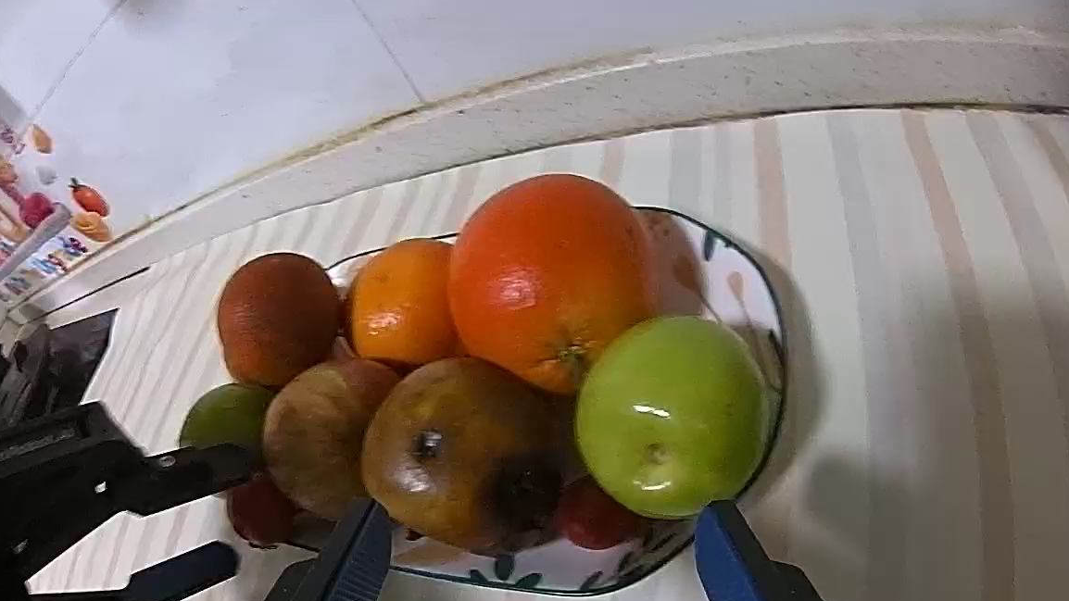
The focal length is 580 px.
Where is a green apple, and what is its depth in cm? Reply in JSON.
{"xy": [670, 412], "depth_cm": 13.6}
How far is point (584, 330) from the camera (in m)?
0.17
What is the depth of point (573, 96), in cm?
29.3
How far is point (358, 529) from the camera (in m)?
0.10
